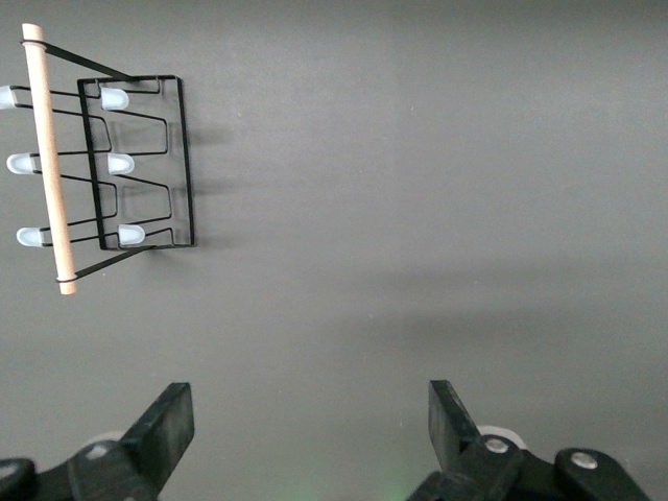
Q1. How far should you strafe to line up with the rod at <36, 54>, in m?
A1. left 0.260 meters

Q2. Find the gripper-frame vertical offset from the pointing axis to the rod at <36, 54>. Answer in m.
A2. up 0.224 meters

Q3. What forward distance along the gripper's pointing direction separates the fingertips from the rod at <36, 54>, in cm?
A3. 21.6 centimeters

